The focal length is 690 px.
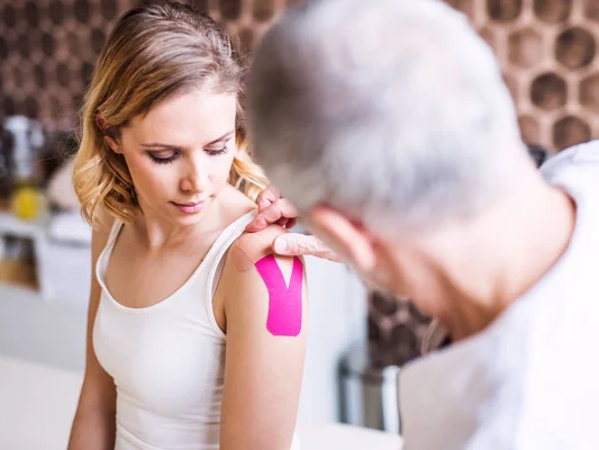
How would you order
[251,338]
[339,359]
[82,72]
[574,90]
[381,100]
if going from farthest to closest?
[82,72] → [339,359] → [574,90] → [251,338] → [381,100]

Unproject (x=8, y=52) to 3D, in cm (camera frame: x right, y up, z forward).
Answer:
(-144, 85, 345)

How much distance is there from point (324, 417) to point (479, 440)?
2.06 metres

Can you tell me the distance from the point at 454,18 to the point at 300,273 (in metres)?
0.51

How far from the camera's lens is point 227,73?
104cm

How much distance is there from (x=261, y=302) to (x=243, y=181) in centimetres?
34

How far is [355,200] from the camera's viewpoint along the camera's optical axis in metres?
0.63

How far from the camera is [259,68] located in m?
0.64

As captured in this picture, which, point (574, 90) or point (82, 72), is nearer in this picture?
point (574, 90)

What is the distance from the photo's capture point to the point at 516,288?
2.15ft

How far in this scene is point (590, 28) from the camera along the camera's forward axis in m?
2.16

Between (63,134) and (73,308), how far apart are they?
92 cm

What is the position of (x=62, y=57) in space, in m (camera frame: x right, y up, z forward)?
(-1.11, 0.78, 3.28)

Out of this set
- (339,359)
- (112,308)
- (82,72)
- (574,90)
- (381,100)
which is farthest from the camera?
(82,72)

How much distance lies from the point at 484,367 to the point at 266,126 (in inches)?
11.7

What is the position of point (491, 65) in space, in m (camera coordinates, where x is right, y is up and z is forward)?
(0.17, 0.14, 0.62)

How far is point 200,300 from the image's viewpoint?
3.55 ft

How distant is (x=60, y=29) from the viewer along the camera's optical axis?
3252 mm

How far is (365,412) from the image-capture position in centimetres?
265

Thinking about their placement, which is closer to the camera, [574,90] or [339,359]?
[574,90]

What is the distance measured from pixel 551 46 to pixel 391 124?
186cm

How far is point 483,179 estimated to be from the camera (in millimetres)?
613

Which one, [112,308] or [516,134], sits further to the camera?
[112,308]
